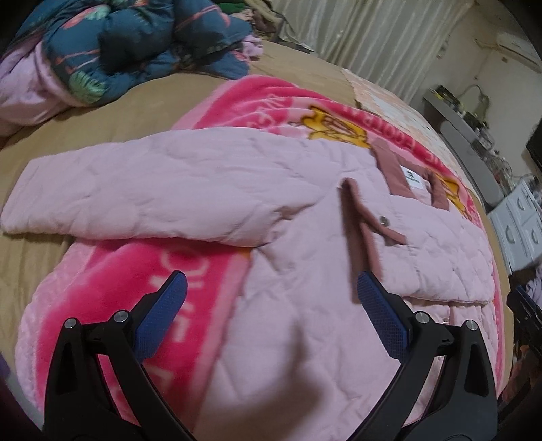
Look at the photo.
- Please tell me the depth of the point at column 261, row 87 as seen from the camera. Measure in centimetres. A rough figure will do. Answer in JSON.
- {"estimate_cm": 45}
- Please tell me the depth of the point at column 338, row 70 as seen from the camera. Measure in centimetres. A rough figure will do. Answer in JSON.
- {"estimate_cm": 105}
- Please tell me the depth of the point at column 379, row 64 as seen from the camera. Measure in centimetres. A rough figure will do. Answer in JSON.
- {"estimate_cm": 175}
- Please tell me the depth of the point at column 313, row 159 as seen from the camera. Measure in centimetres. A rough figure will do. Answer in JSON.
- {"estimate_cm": 29}
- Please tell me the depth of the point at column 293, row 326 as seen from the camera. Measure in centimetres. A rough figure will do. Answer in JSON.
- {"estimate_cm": 15}
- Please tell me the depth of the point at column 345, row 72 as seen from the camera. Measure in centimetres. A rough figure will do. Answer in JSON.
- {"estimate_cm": 109}
